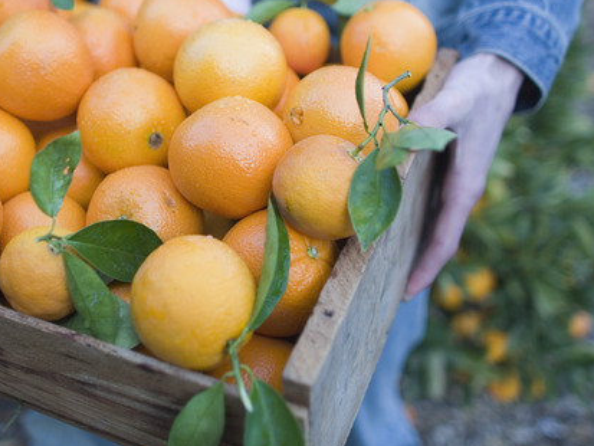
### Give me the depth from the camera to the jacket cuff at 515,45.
The jacket cuff at 515,45 appears at a camera distance of 0.561 m.

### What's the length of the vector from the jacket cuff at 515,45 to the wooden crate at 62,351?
As the crow flies, the jacket cuff at 515,45 to the wooden crate at 62,351 is 0.375 m.

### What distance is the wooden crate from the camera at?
Measured from the camera, the wooden crate is 0.411 m away.

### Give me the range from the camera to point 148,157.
Relative to the camera, point 148,157 sits at a depth of 0.498 m.

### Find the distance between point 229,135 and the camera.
The depth of point 229,135 is 0.436 m.

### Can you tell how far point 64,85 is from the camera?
The camera's distance to point 64,85 comes out to 0.500 m.

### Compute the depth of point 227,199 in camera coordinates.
From the viewpoint of this photo, point 227,199 is 0.448 m away.

